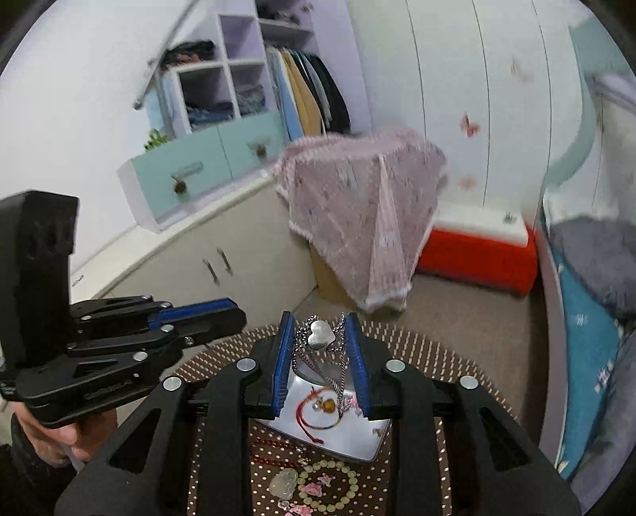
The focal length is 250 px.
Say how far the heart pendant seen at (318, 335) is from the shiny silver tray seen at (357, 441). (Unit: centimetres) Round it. That's roughly 20 cm.
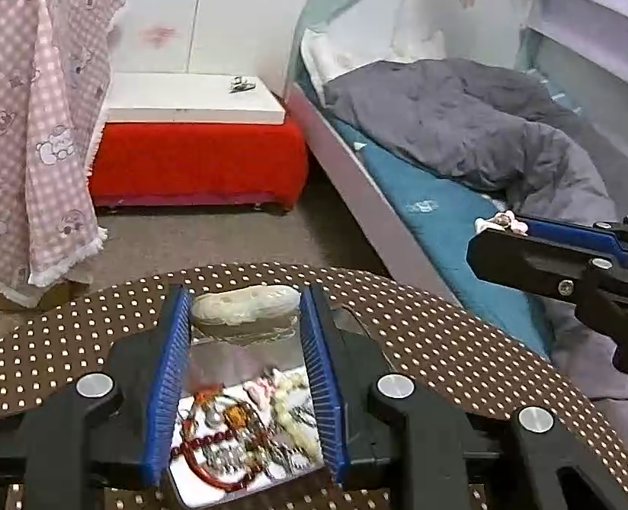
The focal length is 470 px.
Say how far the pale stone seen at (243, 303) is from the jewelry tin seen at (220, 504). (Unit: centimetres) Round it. That's roughly 13 cm.
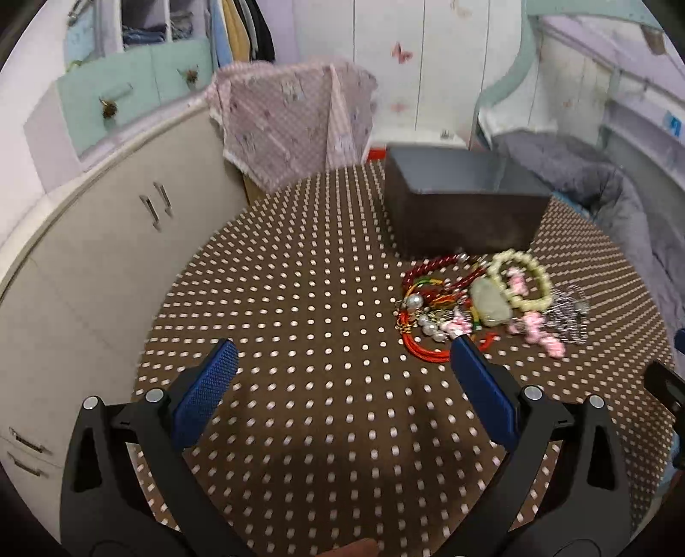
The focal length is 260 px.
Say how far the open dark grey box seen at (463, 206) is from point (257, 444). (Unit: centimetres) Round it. That's roughly 21 cm.
